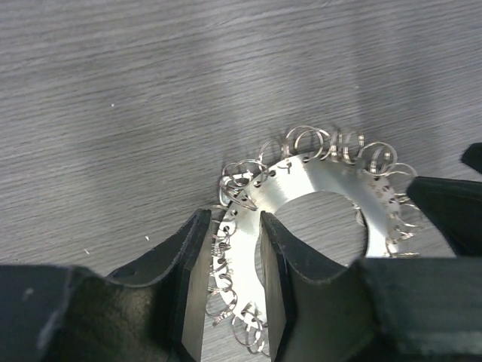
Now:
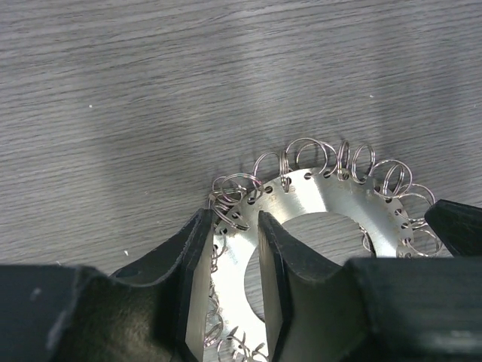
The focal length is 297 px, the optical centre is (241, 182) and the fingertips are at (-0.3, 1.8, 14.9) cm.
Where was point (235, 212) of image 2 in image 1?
[243, 195]
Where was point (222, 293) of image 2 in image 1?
[235, 271]
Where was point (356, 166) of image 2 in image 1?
[348, 149]
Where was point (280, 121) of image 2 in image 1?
[279, 112]
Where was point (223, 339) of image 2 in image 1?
[237, 315]
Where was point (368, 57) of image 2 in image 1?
[353, 53]
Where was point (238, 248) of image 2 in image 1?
[248, 227]
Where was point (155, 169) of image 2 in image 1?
[171, 159]
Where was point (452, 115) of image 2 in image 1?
[426, 101]
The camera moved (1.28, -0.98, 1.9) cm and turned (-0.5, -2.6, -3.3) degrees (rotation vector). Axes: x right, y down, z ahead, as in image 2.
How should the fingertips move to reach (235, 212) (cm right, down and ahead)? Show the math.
In image 1: (243, 195)
Lens distortion: small
Corrected for the turn = (243, 195) rotated by (0.5, 2.6, 3.3) degrees = (256, 193)
Shift in x = 256 − 235 = 21 px
Pixels from centre = 256 − 241 = 15 px
Depth = (focal length × move right − pixels from centre × move ahead) ÷ shift = (297 × 1.28 − 15 × 1.9) ÷ 21 = (380.16 − 28.5) ÷ 21 = 351.66 ÷ 21 = 16.7 cm
Right of the camera = (x − centre x) × depth ÷ focal length = (235 − 241) × 16.7 ÷ 297 = -0.3 cm
Down from the camera = (y − centre y) × depth ÷ focal length = (212 − 182) × 16.7 ÷ 297 = 1.7 cm
From the fingertips = (right, down, depth) − fingertips = (-0.3, 1.7, 16.7) − (-0.3, 1.8, 14.9) = (0.0, -0.1, 1.8) cm
Between the fingers? maybe
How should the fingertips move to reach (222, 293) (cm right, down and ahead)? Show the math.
In image 1: (235, 271)
Lens distortion: small
Corrected for the turn = (235, 271) rotated by (0.5, 2.6, 3.3) degrees = (243, 268)
Shift in y = 268 − 293 = -25 px
Pixels from centre = 268 − 182 = 86 px
Depth = (focal length × move down − pixels from centre × move ahead) ÷ shift = (297 × (-0.98) − 86 × 1.9) ÷ (-25) = (-291.06 − 163.4) ÷ (-25) = -454.46 ÷ (-25) = 18.2 cm
Right of the camera = (x − centre x) × depth ÷ focal length = (222 − 241) × 18.2 ÷ 297 = -1.2 cm
Down from the camera = (y − centre y) × depth ÷ focal length = (293 − 182) × 18.2 ÷ 297 = 6.8 cm
From the fingertips = (right, down, depth) − fingertips = (-1.2, 6.8, 18.2) − (-0.3, 1.8, 14.9) = (-0.9, 5.0, 3.3) cm
Between the fingers? no
